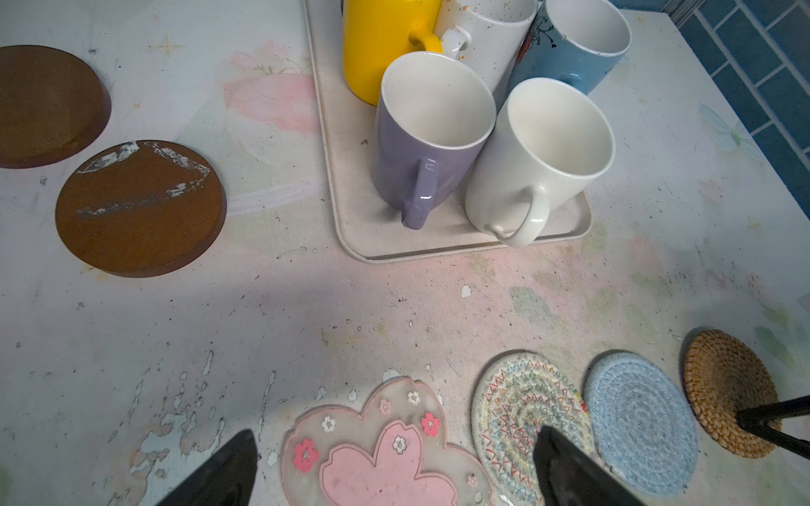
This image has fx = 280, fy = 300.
What's the lavender cup's width? Measure in centimeters.
Answer:
7.7cm wide.
I want to know how far the scratched brown disc @ column 141, row 199 is from the camera. Measure in centimeters.
Answer:
I'd estimate 22.1cm.
Which is closest to the camera between the lavender cup and the pink flower @ column 305, row 452?
Answer:
The closer one is the pink flower.
Looking at this photo, what's the depth of the plain brown disc @ column 55, row 99? Measure in centimeters.
Answer:
It's about 23.4cm away.
